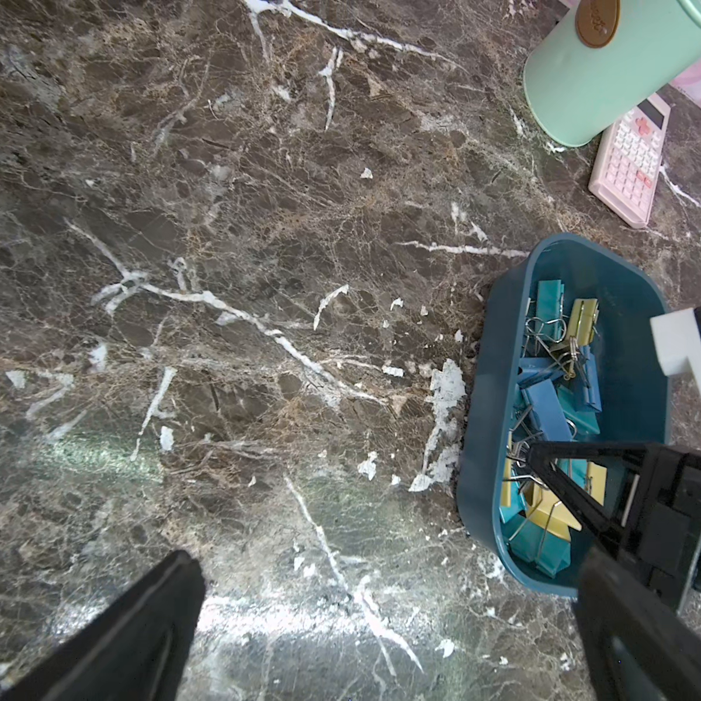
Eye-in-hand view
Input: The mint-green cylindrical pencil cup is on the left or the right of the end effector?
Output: Right.
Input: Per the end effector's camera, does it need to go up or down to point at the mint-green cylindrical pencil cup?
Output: Up.
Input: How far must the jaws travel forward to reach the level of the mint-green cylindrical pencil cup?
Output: About 32.7 centimeters.
